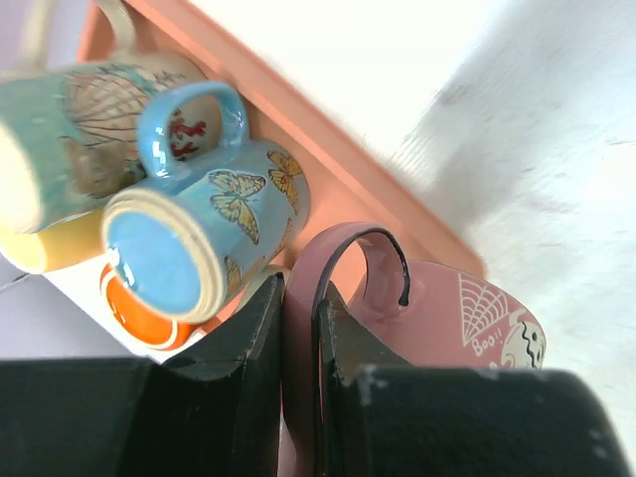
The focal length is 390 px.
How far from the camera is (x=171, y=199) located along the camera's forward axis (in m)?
0.188

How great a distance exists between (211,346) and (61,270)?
0.507 metres

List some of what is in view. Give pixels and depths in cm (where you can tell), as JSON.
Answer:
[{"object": "blue butterfly mug", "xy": [199, 238], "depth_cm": 18.8}, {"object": "salmon tray", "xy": [327, 148], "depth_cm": 24.8}, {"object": "black-edged handle", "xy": [384, 253], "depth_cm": 15.3}, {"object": "teal mug", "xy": [70, 128], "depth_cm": 19.2}, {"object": "orange mug", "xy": [138, 313]}, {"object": "pink mug", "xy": [447, 318], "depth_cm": 14.2}]

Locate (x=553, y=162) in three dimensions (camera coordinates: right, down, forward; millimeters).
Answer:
(140, -48, 228)

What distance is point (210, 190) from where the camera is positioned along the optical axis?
20.5 centimetres

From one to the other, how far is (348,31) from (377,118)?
5.6cm

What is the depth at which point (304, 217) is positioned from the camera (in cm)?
28.0

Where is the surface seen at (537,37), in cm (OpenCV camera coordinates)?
(11.8, -10.9, 20.5)

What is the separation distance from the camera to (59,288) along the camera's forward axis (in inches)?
20.14

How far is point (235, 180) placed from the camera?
222mm

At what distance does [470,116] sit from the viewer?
23.5 centimetres

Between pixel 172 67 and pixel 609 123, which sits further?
pixel 172 67

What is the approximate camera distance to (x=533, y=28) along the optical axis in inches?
8.04

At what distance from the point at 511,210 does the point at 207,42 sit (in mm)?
224

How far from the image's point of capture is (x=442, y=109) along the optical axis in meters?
0.239

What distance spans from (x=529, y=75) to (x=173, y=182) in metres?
0.201

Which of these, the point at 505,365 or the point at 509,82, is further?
the point at 509,82
